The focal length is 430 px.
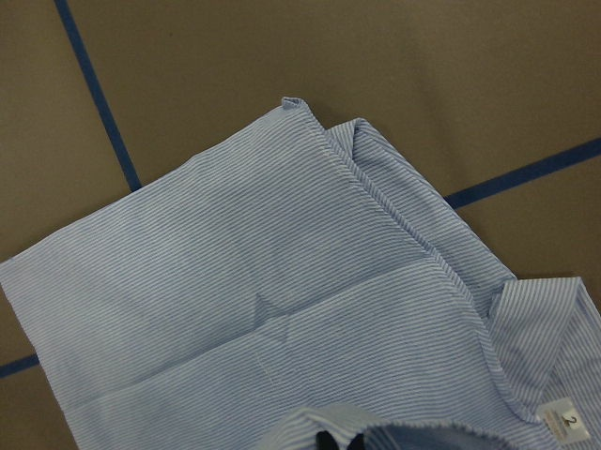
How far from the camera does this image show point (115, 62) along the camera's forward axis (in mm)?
321

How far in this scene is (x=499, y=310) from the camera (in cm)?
27.0

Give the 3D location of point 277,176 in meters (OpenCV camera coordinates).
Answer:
(-0.016, -0.031, 0.284)

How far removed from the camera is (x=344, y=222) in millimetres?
273

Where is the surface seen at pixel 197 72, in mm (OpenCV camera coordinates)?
(-73, -107, 306)

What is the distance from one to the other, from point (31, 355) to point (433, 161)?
1.159 ft

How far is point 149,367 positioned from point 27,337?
0.117 m

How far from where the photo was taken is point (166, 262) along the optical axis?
31.9 cm

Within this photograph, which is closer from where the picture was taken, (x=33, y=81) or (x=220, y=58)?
(x=220, y=58)

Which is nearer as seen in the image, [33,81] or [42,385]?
[33,81]

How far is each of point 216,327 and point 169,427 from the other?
90mm

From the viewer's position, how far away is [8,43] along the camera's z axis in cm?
34.1

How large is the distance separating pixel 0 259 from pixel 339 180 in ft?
0.955

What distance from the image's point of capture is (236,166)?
0.294 meters

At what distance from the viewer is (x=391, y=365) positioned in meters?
0.274

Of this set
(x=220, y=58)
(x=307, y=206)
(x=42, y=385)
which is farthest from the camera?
(x=42, y=385)

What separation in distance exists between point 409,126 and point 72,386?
0.321m

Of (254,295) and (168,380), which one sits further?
(168,380)

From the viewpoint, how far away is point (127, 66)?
1.045 ft

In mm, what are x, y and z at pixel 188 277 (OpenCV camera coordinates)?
(-83, 39, 317)

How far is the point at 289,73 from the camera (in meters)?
0.291

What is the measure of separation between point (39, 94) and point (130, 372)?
227mm

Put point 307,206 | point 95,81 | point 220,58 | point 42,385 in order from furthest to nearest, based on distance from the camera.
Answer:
1. point 42,385
2. point 95,81
3. point 220,58
4. point 307,206
